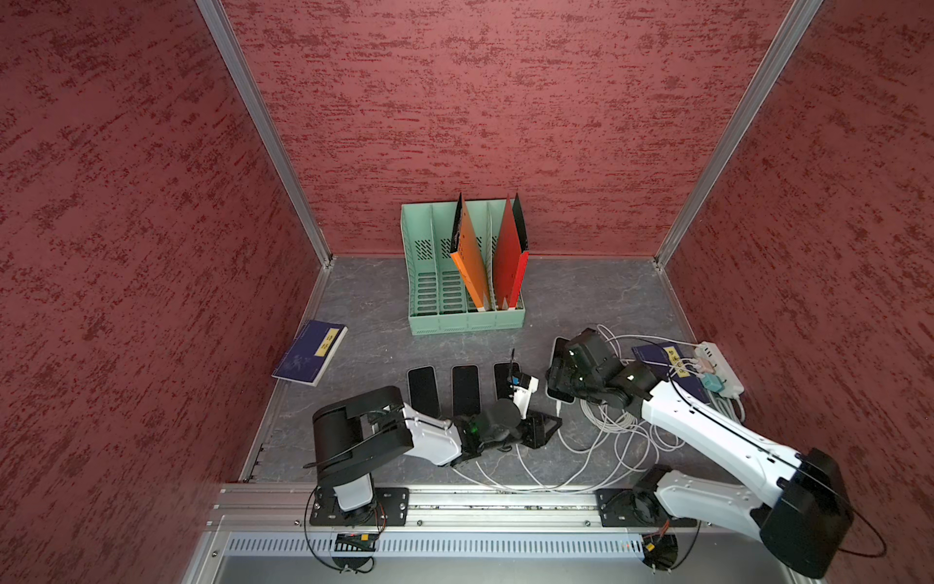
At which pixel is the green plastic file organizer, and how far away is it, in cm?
(440, 301), 111.2 cm
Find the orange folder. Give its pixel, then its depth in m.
(467, 256), 0.858 m
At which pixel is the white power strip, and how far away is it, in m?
(733, 387), 0.903 m
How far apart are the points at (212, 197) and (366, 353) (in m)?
0.51
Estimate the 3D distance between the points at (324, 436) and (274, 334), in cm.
62.7
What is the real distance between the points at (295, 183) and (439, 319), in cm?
57.6
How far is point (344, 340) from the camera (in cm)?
101.6
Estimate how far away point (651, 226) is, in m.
1.18
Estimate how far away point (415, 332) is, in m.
1.02
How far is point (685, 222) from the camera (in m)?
1.13
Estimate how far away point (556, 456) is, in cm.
82.5
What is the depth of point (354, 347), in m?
1.01
